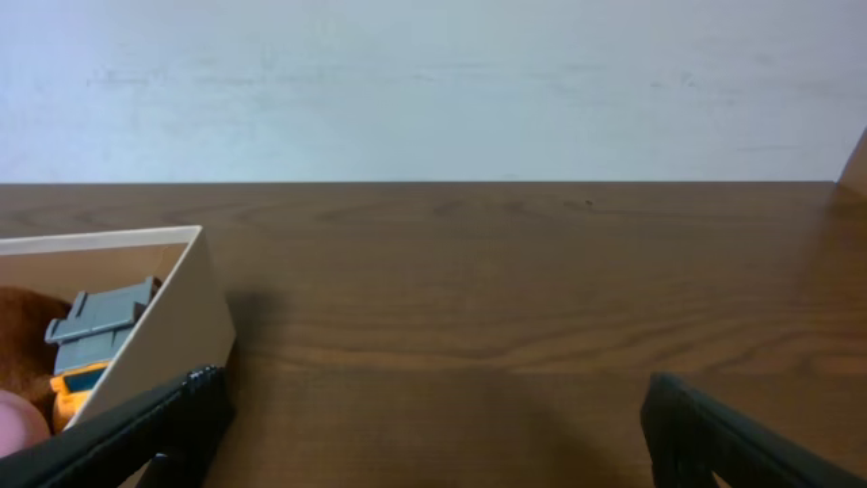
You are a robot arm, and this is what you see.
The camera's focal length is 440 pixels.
Lateral shift needed to align the end effector with the brown plush toy? A rough figure will do.
0.25 meters left
What's the along-axis gap between the gripper tips and the brown plush toy? A rough figure will do.
0.15 meters
